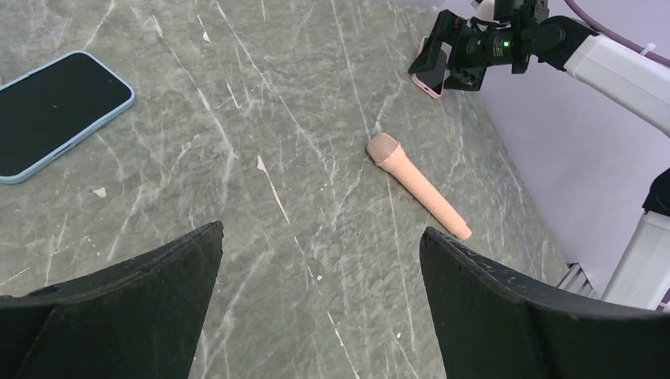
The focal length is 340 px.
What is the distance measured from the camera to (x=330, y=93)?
1.807 feet

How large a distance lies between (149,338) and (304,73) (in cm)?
49.7

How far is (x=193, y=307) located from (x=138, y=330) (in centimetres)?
3.4

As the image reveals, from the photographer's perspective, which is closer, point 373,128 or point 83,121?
point 83,121

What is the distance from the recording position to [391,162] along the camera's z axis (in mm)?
520

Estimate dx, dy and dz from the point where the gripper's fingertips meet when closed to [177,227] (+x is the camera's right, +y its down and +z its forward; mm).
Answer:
(-162, 21, 216)

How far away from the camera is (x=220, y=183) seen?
15.99 inches

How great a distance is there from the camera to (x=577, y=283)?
2.475ft

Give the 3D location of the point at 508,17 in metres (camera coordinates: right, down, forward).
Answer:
(0.266, -0.266, 0.516)

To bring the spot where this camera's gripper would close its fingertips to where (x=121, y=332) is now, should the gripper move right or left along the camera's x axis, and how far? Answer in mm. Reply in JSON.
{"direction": "left", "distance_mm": 44}

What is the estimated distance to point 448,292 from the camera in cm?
11.1

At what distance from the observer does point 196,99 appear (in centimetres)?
42.5

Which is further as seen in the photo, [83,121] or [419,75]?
[419,75]

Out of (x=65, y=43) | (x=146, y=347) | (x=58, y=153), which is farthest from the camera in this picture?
(x=65, y=43)

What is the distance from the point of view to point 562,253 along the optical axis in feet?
2.622

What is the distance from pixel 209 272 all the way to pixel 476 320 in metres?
0.099

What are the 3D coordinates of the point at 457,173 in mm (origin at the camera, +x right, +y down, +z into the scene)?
(239, -35, 659)

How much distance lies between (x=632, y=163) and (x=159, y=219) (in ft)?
2.709

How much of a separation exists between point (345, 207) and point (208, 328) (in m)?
0.236

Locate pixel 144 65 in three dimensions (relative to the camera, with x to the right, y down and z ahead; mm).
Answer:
(-227, -150, 404)

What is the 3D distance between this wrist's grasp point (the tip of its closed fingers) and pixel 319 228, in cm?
31.0

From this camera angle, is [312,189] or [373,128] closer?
[312,189]

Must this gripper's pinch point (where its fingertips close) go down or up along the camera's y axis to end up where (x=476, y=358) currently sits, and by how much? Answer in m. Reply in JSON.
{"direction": "down", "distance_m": 0.027}

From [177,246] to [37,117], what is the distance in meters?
0.327

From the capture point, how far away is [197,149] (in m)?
0.404

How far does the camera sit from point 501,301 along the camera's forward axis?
3.02 inches

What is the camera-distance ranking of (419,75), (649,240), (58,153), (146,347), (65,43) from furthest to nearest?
(419,75) > (649,240) > (65,43) > (58,153) > (146,347)
